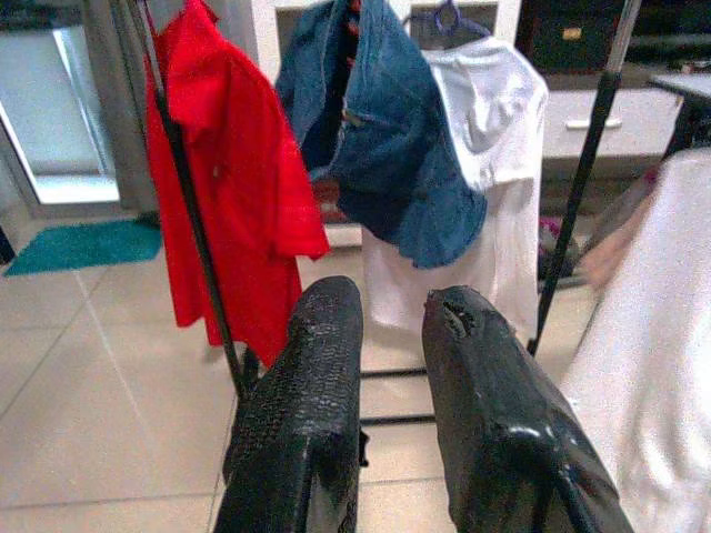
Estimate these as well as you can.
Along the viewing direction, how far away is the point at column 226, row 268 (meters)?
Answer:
0.815 meters.
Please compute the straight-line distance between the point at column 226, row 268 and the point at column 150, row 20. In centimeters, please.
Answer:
39.7 centimeters.
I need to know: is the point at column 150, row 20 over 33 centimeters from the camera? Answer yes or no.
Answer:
Yes.
